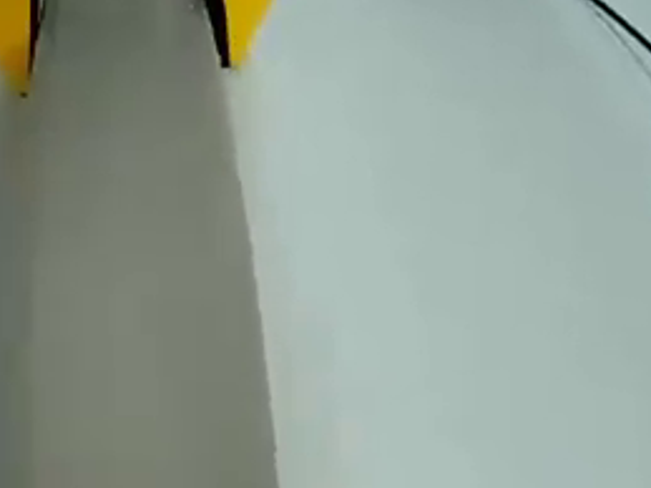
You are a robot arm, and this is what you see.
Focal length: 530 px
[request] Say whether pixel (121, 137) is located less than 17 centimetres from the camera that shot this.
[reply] yep
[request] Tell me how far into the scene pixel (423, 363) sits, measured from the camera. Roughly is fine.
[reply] 15 centimetres
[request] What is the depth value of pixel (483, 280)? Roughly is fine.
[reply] 18 centimetres
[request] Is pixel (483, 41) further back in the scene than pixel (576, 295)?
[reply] yep
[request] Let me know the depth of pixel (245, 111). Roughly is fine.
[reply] 18 centimetres
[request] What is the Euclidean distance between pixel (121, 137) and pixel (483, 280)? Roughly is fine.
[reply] 12 centimetres
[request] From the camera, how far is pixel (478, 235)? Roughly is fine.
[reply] 18 centimetres
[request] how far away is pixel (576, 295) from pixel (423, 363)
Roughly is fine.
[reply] 8 centimetres
